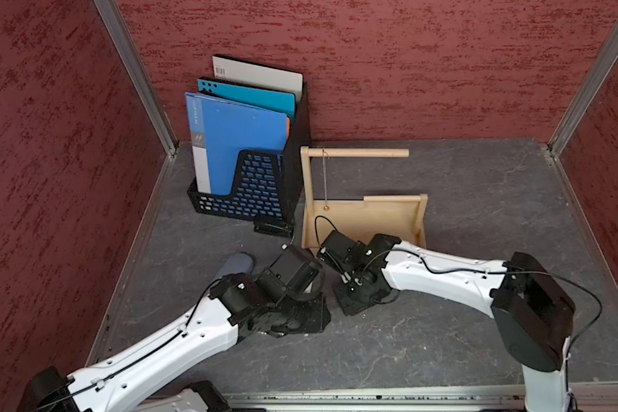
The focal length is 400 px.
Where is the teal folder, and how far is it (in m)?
(254, 97), 0.919 m
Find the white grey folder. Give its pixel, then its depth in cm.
(242, 72), 99.8 cm
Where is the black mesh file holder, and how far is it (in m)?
(269, 190), 0.942 m
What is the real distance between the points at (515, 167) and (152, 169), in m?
1.069
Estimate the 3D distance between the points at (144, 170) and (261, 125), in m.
0.456
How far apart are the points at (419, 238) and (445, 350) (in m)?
0.264
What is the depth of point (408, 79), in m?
1.087
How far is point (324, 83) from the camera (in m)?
1.098
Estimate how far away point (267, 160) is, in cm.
85.9
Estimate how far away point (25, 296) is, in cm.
70.8
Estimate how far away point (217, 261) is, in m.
0.984
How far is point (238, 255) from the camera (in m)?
0.983
